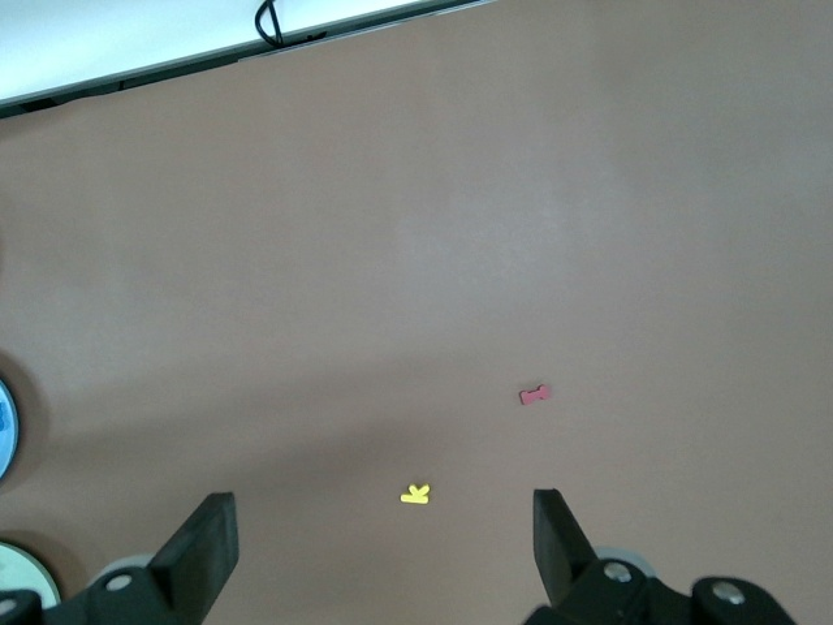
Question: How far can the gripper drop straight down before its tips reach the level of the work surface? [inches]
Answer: The tool tip's height over the work surface is 17.7 inches.

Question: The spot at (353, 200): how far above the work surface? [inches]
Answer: Measured up from the work surface, the spot at (353, 200) is at 0.0 inches.

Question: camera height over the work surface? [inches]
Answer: The camera is 24.0 inches above the work surface.

